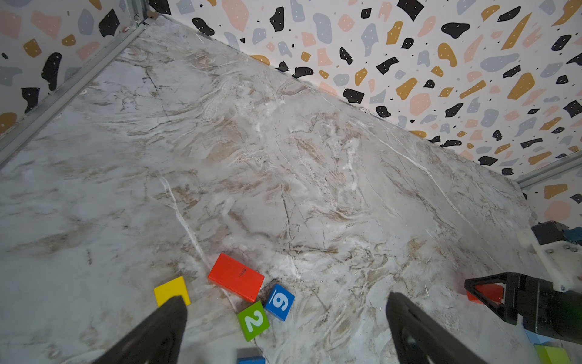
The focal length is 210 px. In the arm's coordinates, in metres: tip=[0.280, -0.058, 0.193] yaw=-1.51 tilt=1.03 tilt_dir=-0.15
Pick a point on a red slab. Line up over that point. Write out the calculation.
Red slab: at (231, 274)
Spot straight below the gripper: (232, 317)
Error right in the image ≈ -0.010 m
Error up in the image ≈ 0.040 m
Image right, in the arm's axes = (cos(yaw), sin(yaw)) = (cos(-1.51), sin(-1.51)) = (0.061, -0.998)
Image up, in the arm's axes = (-sin(yaw), cos(yaw)) = (0.998, 0.061)
Move = error right × image right + error up × image up = -0.010 × (0.061, -0.998) + 0.040 × (0.998, 0.061) = (0.039, 0.012) m
Target = tip + move = (0.280, -0.058) + (0.039, 0.012) = (0.319, -0.046) m
Length of the move = √(0.039² + 0.012²) = 0.041 m
Lined up already (within 0.02 m)? 0.041 ≥ 0.02, so no
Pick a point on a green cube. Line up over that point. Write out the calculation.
Green cube: at (253, 320)
Spot straight below the gripper: (232, 317)
Error right in the image ≈ 0.024 m
Error up in the image ≈ -0.003 m
Image right, in the arm's axes = (cos(yaw), sin(yaw)) = (cos(-1.51), sin(-1.51)) = (0.061, -0.998)
Image up, in the arm's axes = (-sin(yaw), cos(yaw)) = (0.998, 0.061)
Move = error right × image right + error up × image up = 0.024 × (0.061, -0.998) + (-0.003) × (0.998, 0.061) = (-0.002, -0.024) m
Target = tip + move = (0.280, -0.058) + (-0.002, -0.024) = (0.278, -0.082) m
Length of the move = √((-0.002)² + (-0.024)²) = 0.024 m
Lined up already (within 0.02 m)? 0.024 ≥ 0.02, so no
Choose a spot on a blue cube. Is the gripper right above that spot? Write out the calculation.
Blue cube: at (282, 298)
Spot straight below the gripper: (232, 317)
Error right in the image ≈ 0.058 m
Error up in the image ≈ 0.018 m
Image right, in the arm's axes = (cos(yaw), sin(yaw)) = (cos(-1.51), sin(-1.51)) = (0.061, -0.998)
Image up, in the arm's axes = (-sin(yaw), cos(yaw)) = (0.998, 0.061)
Move = error right × image right + error up × image up = 0.058 × (0.061, -0.998) + 0.018 × (0.998, 0.061) = (0.022, -0.057) m
Target = tip + move = (0.280, -0.058) + (0.022, -0.057) = (0.302, -0.115) m
Length of the move = √(0.022² + (-0.057)²) = 0.061 m
Lined up (within 0.02 m)? 0.061 ≥ 0.02, so no
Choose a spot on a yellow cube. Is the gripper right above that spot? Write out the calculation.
Yellow cube: at (172, 288)
Spot straight below the gripper: (232, 317)
Error right in the image ≈ -0.070 m
Error up in the image ≈ 0.025 m
Image right, in the arm's axes = (cos(yaw), sin(yaw)) = (cos(-1.51), sin(-1.51)) = (0.061, -0.998)
Image up, in the arm's axes = (-sin(yaw), cos(yaw)) = (0.998, 0.061)
Move = error right × image right + error up × image up = -0.070 × (0.061, -0.998) + 0.025 × (0.998, 0.061) = (0.021, 0.071) m
Target = tip + move = (0.280, -0.058) + (0.021, 0.071) = (0.301, 0.013) m
Length of the move = √(0.021² + 0.071²) = 0.074 m
Lined up (within 0.02 m)? 0.074 ≥ 0.02, so no
